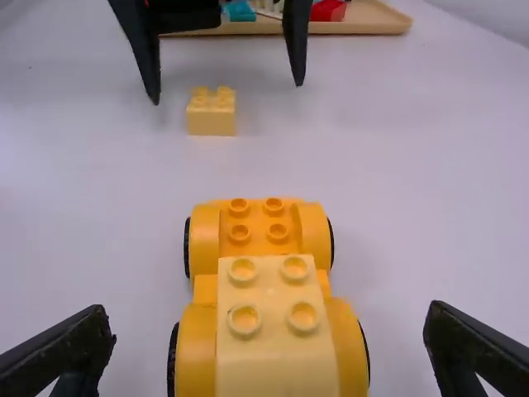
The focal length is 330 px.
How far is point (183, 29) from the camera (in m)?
0.251
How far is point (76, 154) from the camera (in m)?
0.208
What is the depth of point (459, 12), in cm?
53.7
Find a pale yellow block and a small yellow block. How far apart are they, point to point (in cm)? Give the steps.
Pale yellow block: pixel (274, 337), depth ≈ 8.8 cm
Small yellow block: pixel (210, 111), depth ≈ 21.9 cm
Gap in the image plane ≈ 10.6 cm
Depth gap = 21.9 − 8.8 = 13.1 cm
Distance = √(gap in the image plane² + depth gap²) = √(10.6² + 13.1²) = 16.9 cm
